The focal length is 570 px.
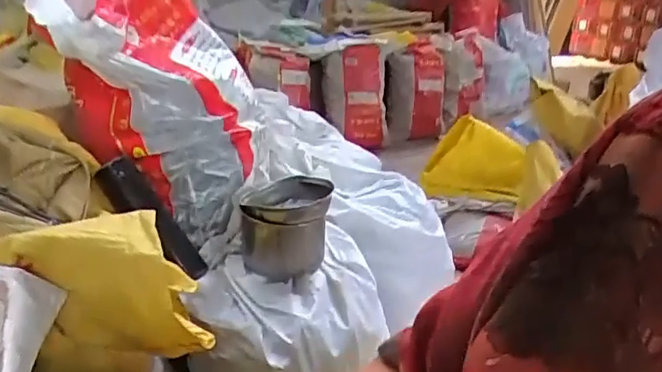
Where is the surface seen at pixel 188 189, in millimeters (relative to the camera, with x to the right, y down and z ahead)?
(-237, 5, 941)

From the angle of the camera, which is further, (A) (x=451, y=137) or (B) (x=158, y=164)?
(A) (x=451, y=137)

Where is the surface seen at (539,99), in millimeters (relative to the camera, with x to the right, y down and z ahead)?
(715, -297, 1940)

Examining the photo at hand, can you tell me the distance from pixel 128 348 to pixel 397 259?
24.33 inches

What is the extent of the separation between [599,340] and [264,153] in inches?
32.53

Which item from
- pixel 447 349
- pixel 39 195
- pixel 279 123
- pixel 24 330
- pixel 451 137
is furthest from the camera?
pixel 451 137

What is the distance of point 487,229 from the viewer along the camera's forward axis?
1683 millimetres

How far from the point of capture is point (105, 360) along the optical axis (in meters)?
0.71

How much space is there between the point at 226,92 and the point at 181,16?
0.15 m

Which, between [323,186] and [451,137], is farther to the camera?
[451,137]

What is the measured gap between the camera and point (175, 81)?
0.87 metres

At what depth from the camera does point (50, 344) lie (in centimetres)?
65.5

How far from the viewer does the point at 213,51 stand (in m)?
1.05

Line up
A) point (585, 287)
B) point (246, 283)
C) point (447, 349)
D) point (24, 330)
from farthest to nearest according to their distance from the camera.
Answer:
point (246, 283)
point (24, 330)
point (447, 349)
point (585, 287)

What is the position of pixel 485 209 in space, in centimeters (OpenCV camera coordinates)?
(47.3, 7.2, 173.0)

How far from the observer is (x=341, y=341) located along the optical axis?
31.55 inches

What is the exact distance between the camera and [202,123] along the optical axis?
92.7 centimetres

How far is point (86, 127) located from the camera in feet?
3.06

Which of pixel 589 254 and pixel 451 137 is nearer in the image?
pixel 589 254

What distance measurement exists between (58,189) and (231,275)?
28.1cm

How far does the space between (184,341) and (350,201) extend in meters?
0.59

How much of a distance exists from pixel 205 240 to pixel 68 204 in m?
0.25

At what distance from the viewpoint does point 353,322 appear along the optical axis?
85.9 cm
